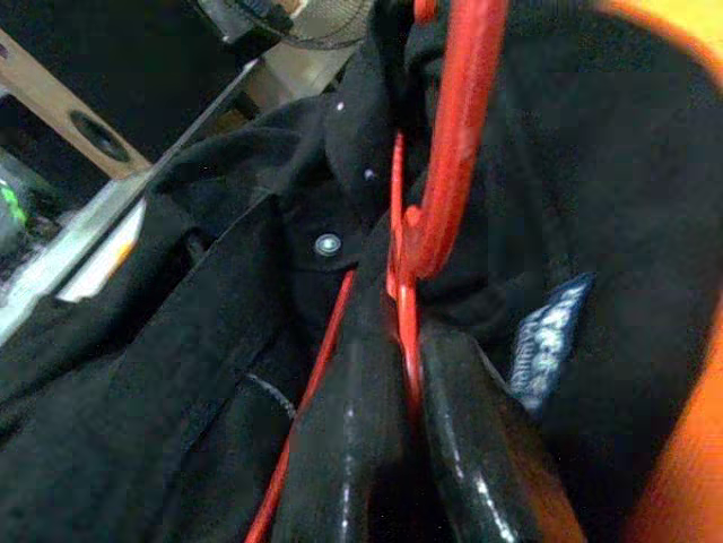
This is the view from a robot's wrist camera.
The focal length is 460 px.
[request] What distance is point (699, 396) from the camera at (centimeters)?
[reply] 8 cm
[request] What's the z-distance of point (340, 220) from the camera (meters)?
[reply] 0.16 m
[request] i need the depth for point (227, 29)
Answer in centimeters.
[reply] 88 cm
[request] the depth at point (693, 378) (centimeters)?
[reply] 8 cm
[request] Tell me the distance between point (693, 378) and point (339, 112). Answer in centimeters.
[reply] 11 cm
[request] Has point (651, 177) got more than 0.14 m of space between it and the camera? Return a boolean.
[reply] false
